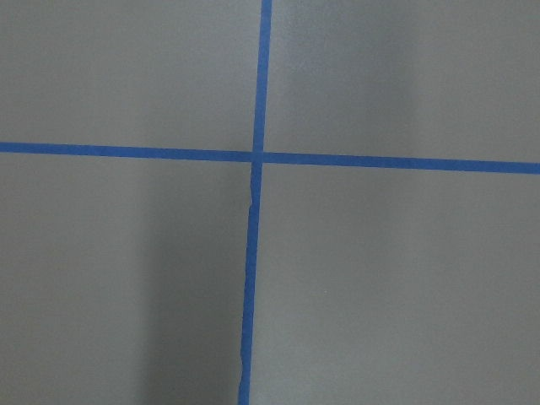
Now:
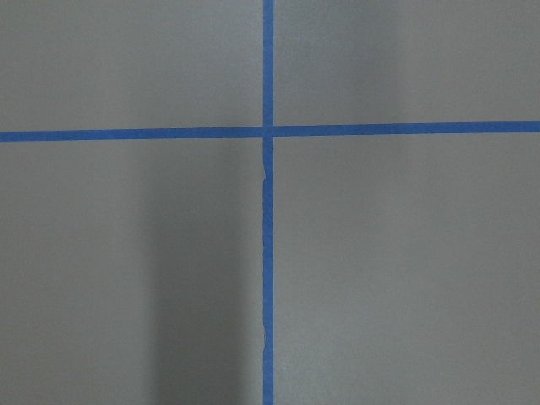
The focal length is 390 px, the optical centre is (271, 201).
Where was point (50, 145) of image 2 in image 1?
[34, 158]
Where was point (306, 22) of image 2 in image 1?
[302, 50]
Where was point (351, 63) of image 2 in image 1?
[345, 93]
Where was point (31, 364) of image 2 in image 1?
out of view
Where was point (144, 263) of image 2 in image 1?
[122, 285]
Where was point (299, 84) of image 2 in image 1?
[291, 112]
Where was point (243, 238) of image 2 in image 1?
[225, 265]
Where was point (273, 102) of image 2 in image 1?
[264, 128]
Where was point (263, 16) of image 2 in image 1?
[259, 41]
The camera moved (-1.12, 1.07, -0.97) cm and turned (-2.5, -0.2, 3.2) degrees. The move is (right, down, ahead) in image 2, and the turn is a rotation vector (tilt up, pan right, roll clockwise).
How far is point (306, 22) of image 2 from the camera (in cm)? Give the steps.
Match in image 1: (302, 50)
Lens distortion: small
Without the rotation = (302, 50) rotated by (2.5, 0.2, -3.2) degrees = (295, 28)
Disparity in x = 295 - 306 = -11 px
Pixels from centre = 295 - 271 = 24 px
Depth = (focal length · move right - pixels from centre · move ahead) / disparity = (390 · (-1.12) - 24 · (-0.97)) / (-11) = (-436.8 - (-23.28)) / (-11) = -413.52 / (-11) = 37.6 cm
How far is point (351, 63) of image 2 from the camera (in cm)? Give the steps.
Match in image 1: (345, 93)
Lens distortion: small
Without the rotation = (345, 93) rotated by (2.5, 0.2, -3.2) degrees = (341, 70)
Disparity in x = 341 - 351 = -10 px
Pixels from centre = 341 - 271 = 70 px
Depth = (focal length · move right - pixels from centre · move ahead) / disparity = (390 · (-1.12) - 70 · (-0.97)) / (-10) = (-436.8 - (-67.9)) / (-10) = -368.9 / (-10) = 36.9 cm
